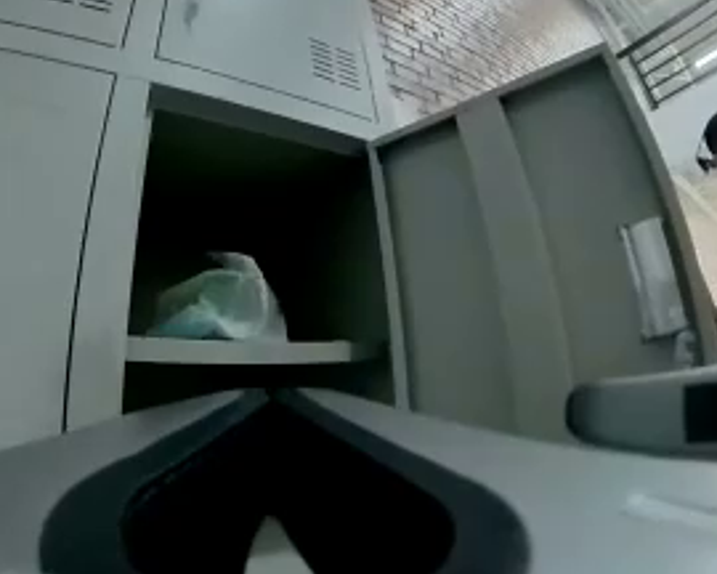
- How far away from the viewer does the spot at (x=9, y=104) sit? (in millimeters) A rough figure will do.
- It's roughly 197 millimeters from the lens.
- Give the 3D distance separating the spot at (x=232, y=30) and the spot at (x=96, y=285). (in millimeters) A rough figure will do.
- About 291 millimeters, straight-line.
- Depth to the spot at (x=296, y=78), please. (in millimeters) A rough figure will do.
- It's about 377 millimeters away.
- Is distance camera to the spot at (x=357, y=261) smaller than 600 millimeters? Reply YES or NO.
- YES
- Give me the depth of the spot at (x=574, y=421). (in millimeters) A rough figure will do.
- It's about 169 millimeters away.
